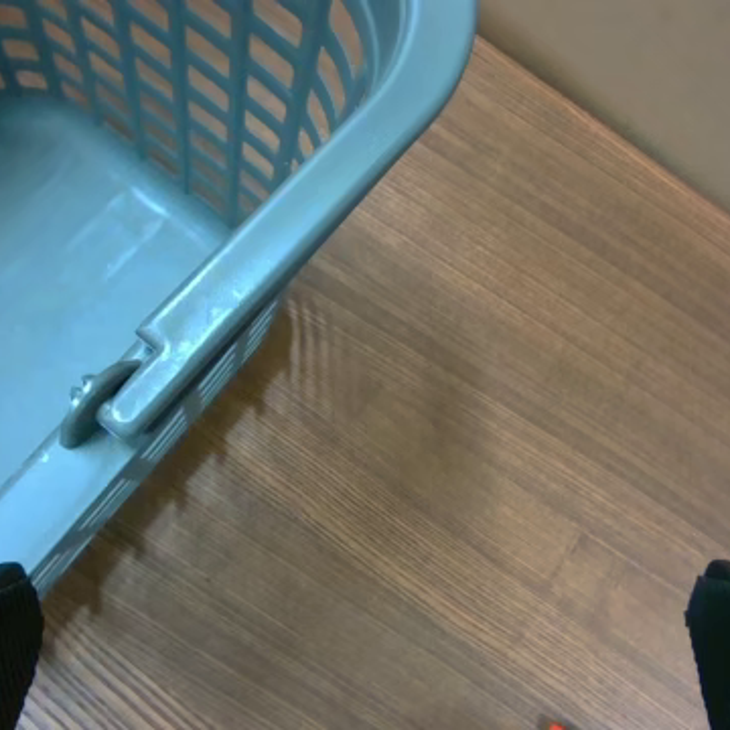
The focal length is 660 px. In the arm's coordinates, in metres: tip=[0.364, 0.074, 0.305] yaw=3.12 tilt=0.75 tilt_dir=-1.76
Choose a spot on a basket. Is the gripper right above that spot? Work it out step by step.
Basket: at (39, 181)
Spot straight below the gripper: (284, 564)
Offset right in the picture ≈ -0.163 m
Offset up in the picture ≈ 0.225 m
Picture right, in the arm's axes = (cos(yaw), sin(yaw)) = (cos(3.12), sin(3.12)) = (-1.000, 0.022)
Picture up, in the arm's axes = (-sin(yaw), cos(yaw)) = (-0.022, -1.000)
Move = offset right × picture right + offset up × picture up = -0.163 × (-1.000, 0.022) + 0.225 × (-0.022, -1.000) = (0.158, -0.229) m
New position = tip + move = (0.364, 0.074) + (0.158, -0.229) = (0.522, -0.155) m
Length of the move = √(0.158² + (-0.229)²) = 0.278 m
Lined up (within 0.02 m)? 0.278 ≥ 0.02, so no
